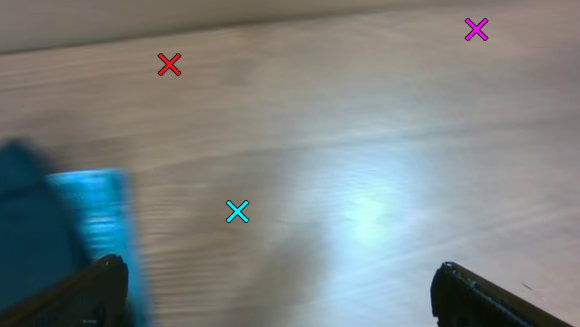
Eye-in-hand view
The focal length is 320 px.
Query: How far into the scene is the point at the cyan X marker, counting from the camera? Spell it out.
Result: Thirty-seven centimetres
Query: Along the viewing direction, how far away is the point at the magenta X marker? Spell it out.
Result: Forty centimetres
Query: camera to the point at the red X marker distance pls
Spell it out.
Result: Forty centimetres
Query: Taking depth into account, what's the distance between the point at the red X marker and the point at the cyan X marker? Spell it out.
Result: Twenty-one centimetres
